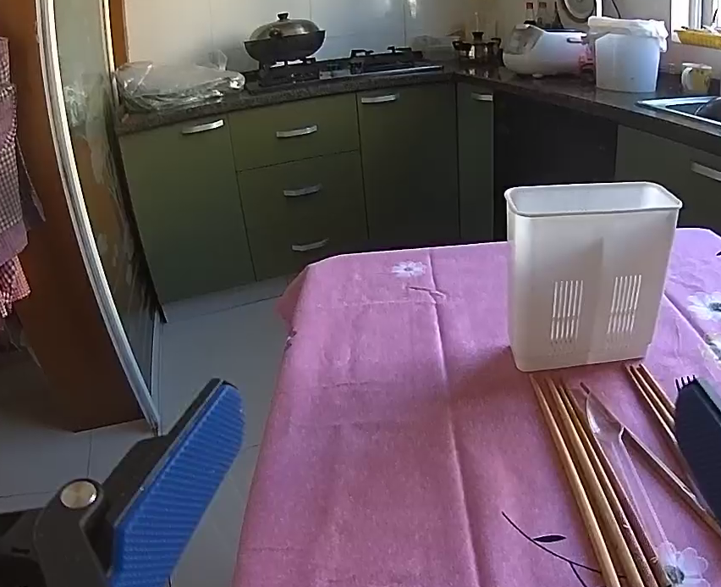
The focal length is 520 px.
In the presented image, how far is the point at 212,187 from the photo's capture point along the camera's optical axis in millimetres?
1786

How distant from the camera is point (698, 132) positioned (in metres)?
0.87

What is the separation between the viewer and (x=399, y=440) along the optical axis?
405 millimetres

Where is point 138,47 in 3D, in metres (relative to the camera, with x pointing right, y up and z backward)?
(-1.000, 1.003, -1.914)

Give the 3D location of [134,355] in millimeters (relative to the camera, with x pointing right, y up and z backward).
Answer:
(-680, -193, -1454)

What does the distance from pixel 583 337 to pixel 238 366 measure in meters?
1.44

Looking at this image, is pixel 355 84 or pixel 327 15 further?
pixel 327 15

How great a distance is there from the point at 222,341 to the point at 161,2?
1.42 meters

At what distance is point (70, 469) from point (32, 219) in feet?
2.35

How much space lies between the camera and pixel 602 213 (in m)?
0.36

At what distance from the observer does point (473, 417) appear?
0.42 metres

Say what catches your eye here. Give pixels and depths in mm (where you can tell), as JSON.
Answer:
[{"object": "sliding glass door", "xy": [83, 109]}, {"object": "white slotted utensil holder", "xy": [591, 274], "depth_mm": 393}, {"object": "purple flowered tablecloth", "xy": [396, 465], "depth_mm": 384}, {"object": "clear plastic spoon", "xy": [620, 465]}]

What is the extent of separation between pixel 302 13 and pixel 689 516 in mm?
2306

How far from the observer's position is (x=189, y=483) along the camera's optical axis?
98 millimetres

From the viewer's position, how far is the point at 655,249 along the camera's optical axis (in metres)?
0.38

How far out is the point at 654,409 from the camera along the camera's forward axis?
37.7 cm

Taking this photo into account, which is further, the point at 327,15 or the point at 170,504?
the point at 327,15

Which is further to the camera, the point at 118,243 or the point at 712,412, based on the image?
the point at 118,243
